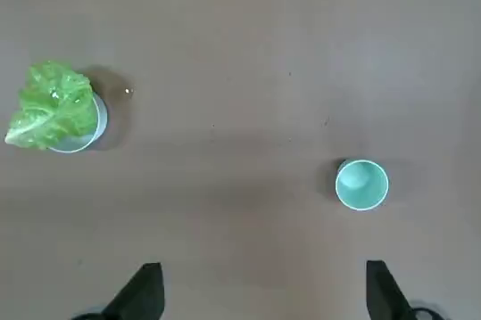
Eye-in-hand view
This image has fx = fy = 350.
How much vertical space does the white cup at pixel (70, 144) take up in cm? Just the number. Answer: 4.8
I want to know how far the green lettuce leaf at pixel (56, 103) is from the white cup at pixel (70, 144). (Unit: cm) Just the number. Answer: 7.0
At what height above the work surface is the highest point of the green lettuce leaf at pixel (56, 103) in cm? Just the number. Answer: 7.7
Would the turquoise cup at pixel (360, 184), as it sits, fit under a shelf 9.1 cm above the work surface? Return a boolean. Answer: true
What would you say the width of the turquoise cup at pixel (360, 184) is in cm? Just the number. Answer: 8.5
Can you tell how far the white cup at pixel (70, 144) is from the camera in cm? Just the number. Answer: 57.2
